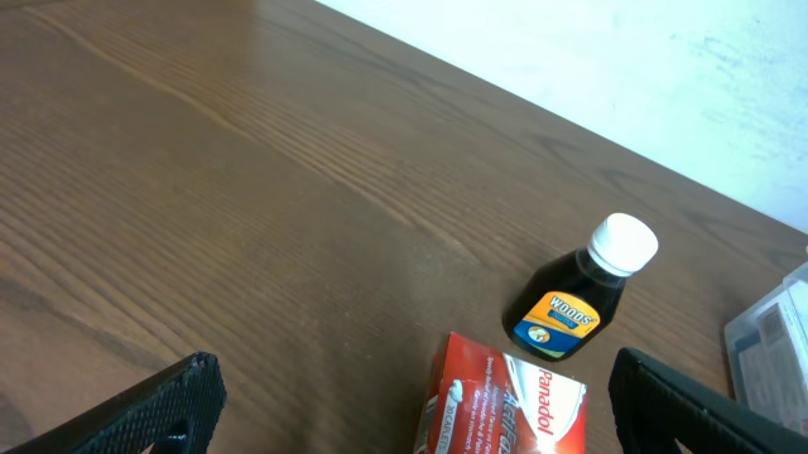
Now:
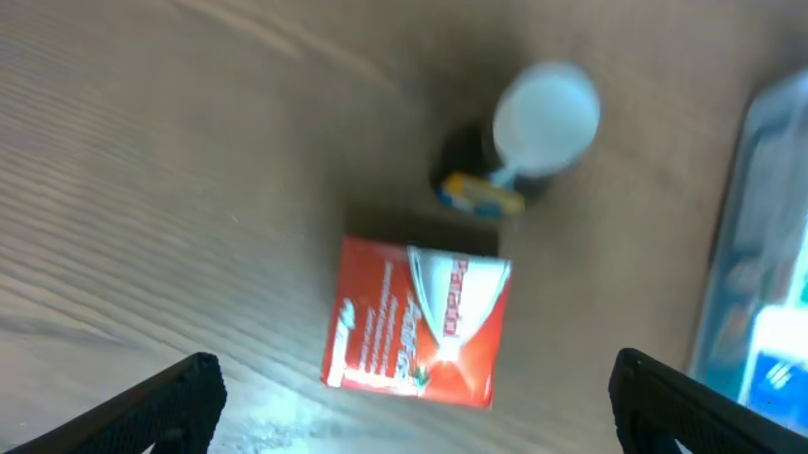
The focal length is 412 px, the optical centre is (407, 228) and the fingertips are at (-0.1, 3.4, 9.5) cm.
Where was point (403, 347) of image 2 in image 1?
[504, 431]
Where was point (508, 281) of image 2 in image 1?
[585, 397]
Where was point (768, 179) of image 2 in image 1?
[759, 375]
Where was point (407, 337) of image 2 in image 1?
[507, 423]
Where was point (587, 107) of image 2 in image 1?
[650, 235]
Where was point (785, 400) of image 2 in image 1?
out of view
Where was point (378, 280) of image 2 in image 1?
[481, 370]
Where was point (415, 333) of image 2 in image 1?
[515, 421]
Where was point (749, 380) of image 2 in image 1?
out of view
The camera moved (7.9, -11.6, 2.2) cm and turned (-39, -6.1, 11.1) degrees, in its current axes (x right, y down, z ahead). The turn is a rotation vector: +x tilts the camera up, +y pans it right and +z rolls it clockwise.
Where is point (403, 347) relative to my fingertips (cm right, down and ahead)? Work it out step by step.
Same point in image 1: (504, 431)
Lens distortion: small
Without the rotation = (504, 431) rotated by (39, 6.1, -11.1) degrees = (554, 112)
Disparity in y = 112 - 347 = -235 px
Pixels from centre = 112 - 228 = -116 px
Depth = (focal length × move down - pixels from centre × move ahead) / disparity = (412 × (-11.6) - (-116) × 2.2) / (-235) = (-4779.2 - (-255.2)) / (-235) = -4524 / (-235) = 19.3 cm
Right of the camera = (x - centre x) × depth / focal length = (403 - 407) × 19.3 / 412 = -0.2 cm
Down from the camera = (y - centre y) × depth / focal length = (347 - 228) × 19.3 / 412 = 5.6 cm
From the fingertips = (right, down, depth) - fingertips = (-0.2, 5.6, 19.3) - (-0.1, 3.4, 9.5) = (-0.1, 2.2, 9.8) cm
Would closing now pinch that exact spot? no
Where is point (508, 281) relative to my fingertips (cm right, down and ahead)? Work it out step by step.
Same point in image 1: (585, 397)
Lens distortion: small
Without the rotation = (585, 397) rotated by (39, 6.1, -11.1) degrees = (641, 62)
Disparity in y = 62 - 281 = -219 px
Pixels from centre = 62 - 228 = -166 px
Depth = (focal length × move down - pixels from centre × move ahead) / disparity = (412 × (-11.6) - (-166) × 2.2) / (-219) = (-4779.2 - (-365.2)) / (-219) = -4414 / (-219) = 20.2 cm
Right of the camera = (x - centre x) × depth / focal length = (508 - 407) × 20.2 / 412 = 5.0 cm
Down from the camera = (y - centre y) × depth / focal length = (281 - 228) × 20.2 / 412 = 2.6 cm
From the fingertips = (right, down, depth) - fingertips = (5.0, 2.6, 20.2) - (-0.1, 3.4, 9.5) = (5.1, -0.8, 10.7) cm
Would closing now pinch that exact spot? no
